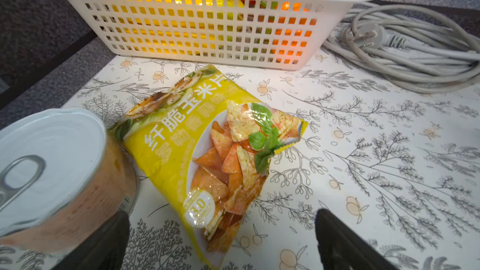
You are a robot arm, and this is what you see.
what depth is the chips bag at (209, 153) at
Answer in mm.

~135mm.

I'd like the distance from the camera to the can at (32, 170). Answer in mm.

~104mm.

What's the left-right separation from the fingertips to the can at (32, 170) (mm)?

Left: 102mm.

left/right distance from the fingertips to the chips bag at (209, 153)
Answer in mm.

Left: 7mm.

